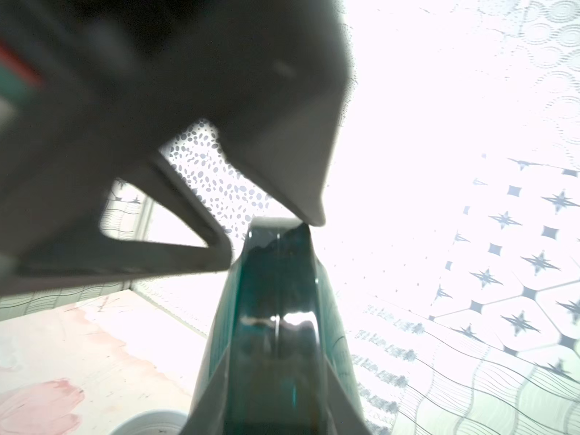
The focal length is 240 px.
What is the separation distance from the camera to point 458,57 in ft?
1.796

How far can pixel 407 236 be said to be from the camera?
556 mm

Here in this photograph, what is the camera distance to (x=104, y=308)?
60.1 cm

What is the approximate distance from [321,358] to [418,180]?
1.865ft

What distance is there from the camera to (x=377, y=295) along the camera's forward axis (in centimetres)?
56.5

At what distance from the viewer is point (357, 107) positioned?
0.599 meters

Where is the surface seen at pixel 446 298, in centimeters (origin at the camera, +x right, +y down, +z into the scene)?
(31.7, 15.3, 53.0)

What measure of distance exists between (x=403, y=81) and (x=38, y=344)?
919 millimetres

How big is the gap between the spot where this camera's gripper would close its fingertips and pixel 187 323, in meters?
0.711

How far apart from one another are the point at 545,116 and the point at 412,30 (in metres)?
0.310

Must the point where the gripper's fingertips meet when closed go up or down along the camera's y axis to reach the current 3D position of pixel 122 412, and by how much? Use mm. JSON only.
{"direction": "down", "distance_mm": 249}

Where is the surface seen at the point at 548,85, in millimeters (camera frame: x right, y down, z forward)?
(491, -236, 504)

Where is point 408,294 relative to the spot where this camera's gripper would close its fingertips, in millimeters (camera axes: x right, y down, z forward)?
(258, 104, 453)

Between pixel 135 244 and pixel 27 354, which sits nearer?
pixel 135 244

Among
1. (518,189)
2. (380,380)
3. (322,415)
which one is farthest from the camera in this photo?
(380,380)

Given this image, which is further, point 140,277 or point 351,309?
point 351,309

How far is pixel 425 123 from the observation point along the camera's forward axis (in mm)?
558

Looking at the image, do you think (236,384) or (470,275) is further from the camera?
(470,275)

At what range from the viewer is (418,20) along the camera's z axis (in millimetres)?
572

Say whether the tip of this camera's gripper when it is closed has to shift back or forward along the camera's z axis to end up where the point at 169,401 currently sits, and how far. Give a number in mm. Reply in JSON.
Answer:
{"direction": "forward", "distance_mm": 338}

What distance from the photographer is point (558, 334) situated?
48.3cm

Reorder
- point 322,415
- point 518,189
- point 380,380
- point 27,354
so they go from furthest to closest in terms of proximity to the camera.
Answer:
point 380,380 > point 518,189 > point 27,354 > point 322,415

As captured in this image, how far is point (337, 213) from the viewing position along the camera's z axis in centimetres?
59.9

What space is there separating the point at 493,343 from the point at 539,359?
68mm

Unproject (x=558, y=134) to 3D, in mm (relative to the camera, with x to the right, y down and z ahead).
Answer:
(500, -146, 497)

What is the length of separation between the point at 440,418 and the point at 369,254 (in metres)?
0.324

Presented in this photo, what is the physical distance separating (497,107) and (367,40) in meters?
0.311
